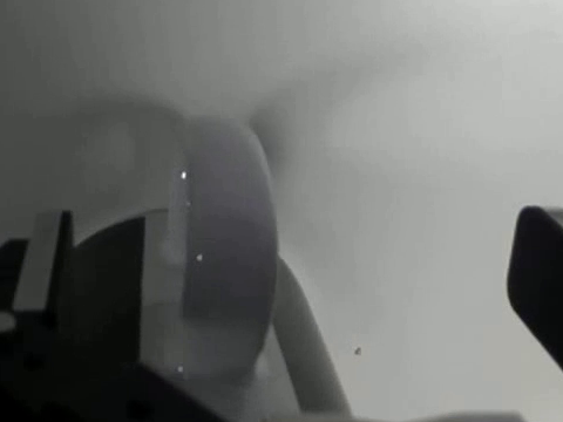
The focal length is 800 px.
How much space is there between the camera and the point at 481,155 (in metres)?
0.242

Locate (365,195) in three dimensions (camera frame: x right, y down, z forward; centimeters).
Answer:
(2.3, -0.5, 24.2)

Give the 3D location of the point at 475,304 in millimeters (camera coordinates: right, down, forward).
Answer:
(57, 28, 262)

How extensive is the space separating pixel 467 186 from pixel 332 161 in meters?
0.040

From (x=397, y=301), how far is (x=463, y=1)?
92mm

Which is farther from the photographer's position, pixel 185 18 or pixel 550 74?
pixel 550 74

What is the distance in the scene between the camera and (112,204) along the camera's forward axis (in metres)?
0.231

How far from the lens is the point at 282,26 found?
0.714ft

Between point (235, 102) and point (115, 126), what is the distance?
0.112 feet

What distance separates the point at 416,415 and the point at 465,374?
2.1 centimetres

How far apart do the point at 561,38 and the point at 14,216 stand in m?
0.160

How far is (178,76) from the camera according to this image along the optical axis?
0.717 ft

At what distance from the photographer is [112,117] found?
0.723ft

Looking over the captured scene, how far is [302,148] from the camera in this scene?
0.764ft

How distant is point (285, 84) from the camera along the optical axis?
0.224 m

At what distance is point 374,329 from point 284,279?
4.0 centimetres

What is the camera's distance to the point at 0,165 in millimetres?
221

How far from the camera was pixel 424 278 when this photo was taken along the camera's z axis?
0.256 m

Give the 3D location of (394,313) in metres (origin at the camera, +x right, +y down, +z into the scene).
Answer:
(0.033, 0.031, 0.260)
